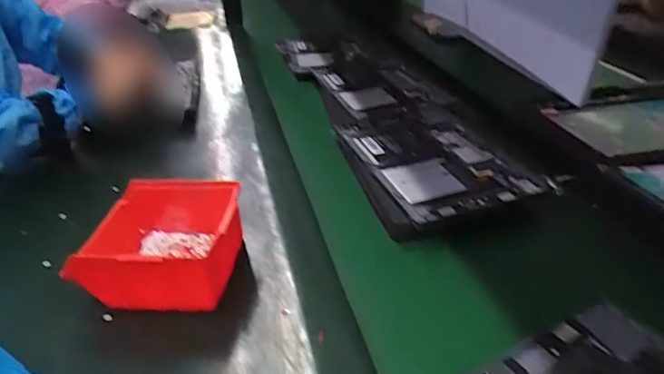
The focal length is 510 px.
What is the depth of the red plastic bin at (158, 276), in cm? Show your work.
Opposite edges: (62, 266), (235, 265)
True size ≈ 16.1 cm
Size in pixels = √((235 - 62)² + (266 - 265)²) = 173 px
Depth = focal length · true size / size in pixels = 510 · 16.1 / 173 = 47.5 cm
